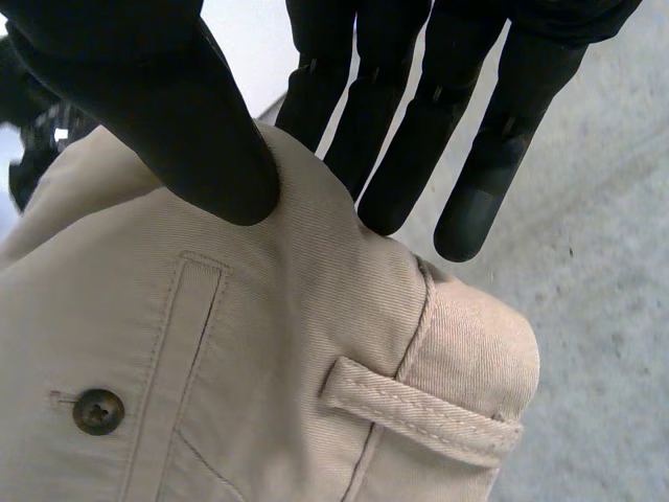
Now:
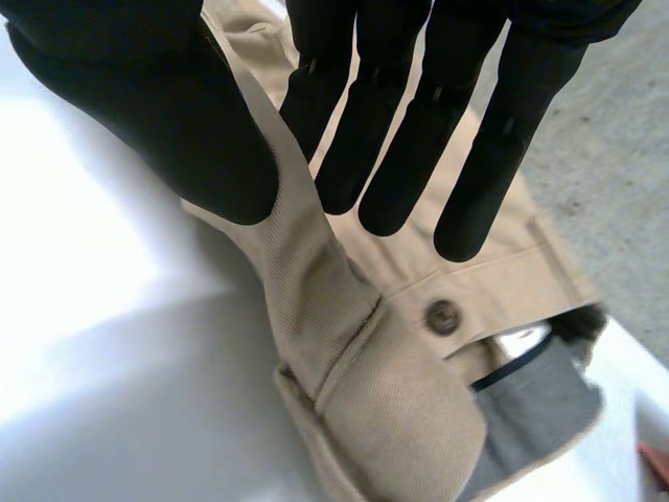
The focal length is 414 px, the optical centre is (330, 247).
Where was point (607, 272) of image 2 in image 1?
out of view
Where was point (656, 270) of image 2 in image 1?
out of view
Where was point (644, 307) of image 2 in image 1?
out of view
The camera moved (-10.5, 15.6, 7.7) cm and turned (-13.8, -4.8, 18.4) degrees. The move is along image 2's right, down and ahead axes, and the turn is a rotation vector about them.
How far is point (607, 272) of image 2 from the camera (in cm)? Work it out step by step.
Match in image 1: out of view, so can't triangulate
Depth ≈ 59.6 cm
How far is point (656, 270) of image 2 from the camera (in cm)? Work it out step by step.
Match in image 1: out of view, so can't triangulate
Depth ≈ 56.1 cm
